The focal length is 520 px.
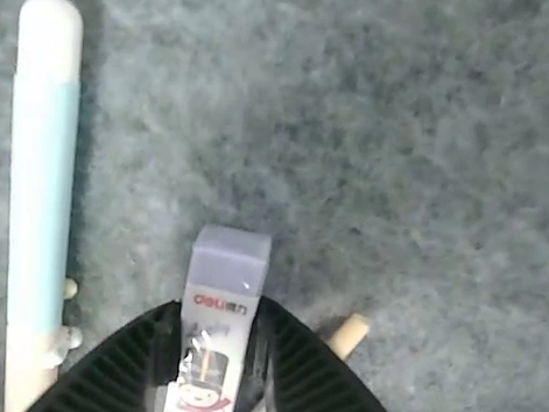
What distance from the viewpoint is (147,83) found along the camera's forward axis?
0.362ft

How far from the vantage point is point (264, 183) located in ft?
0.387

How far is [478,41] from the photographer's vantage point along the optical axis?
0.362 ft

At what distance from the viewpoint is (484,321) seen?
0.131 meters

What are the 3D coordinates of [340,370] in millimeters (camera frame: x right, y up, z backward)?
(13, -32, -102)

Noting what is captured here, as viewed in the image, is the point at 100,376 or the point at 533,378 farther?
the point at 533,378

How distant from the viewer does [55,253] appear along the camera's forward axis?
11.4 centimetres

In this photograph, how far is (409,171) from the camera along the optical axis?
0.118 metres

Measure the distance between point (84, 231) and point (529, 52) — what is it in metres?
0.103

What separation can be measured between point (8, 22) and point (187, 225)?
5.5 centimetres

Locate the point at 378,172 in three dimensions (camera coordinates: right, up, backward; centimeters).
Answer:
(2.3, 0.7, -11.8)

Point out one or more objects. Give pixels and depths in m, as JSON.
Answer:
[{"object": "small purple-and-white eraser", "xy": [226, 268], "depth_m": 0.111}, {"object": "wooden pencil", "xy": [343, 332], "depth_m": 0.130}, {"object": "pale blue pen", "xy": [39, 185], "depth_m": 0.107}]

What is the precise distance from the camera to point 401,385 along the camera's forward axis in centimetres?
13.7

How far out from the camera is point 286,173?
0.118 m

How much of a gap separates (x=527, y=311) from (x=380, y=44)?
0.242 feet

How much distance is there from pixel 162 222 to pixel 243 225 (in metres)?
0.019
